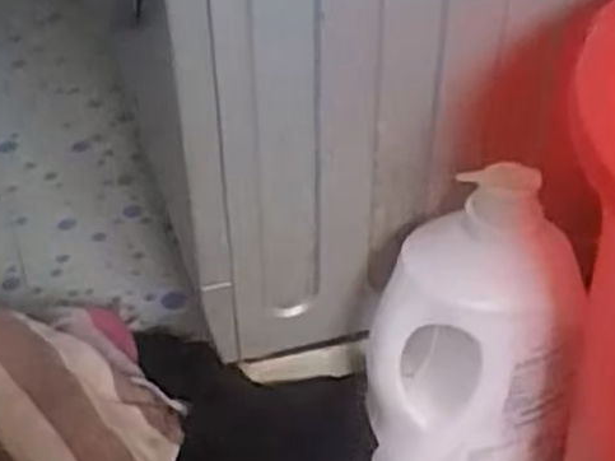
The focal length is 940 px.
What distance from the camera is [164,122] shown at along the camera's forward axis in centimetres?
143.7

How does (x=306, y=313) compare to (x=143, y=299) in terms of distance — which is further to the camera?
(x=143, y=299)

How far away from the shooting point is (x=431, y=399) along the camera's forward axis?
847 mm

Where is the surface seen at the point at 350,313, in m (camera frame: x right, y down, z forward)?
(0.041, 0.080, 0.912)

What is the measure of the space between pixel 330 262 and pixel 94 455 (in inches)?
10.80

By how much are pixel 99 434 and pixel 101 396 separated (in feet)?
0.213

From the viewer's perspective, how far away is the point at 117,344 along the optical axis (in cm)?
98.2

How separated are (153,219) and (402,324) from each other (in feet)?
1.726

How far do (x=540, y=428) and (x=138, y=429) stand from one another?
1.214 feet

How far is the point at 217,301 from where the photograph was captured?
0.856 m

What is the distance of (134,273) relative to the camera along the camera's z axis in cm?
118.8

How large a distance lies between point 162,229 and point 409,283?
1.655 ft

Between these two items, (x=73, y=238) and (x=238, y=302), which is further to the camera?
(x=73, y=238)

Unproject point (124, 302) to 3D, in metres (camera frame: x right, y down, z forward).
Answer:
(-0.227, 0.089, 1.152)

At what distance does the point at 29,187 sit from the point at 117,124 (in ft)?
0.567

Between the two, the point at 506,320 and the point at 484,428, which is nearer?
the point at 506,320

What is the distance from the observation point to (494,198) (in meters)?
0.767

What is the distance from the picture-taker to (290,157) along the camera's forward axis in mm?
798

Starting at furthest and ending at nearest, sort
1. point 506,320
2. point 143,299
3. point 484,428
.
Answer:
1. point 143,299
2. point 484,428
3. point 506,320

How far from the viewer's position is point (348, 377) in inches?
37.96

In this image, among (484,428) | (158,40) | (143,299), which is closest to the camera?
(484,428)

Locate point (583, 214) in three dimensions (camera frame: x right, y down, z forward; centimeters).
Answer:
(23.2, -1.3, 82.9)

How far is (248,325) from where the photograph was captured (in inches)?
34.92
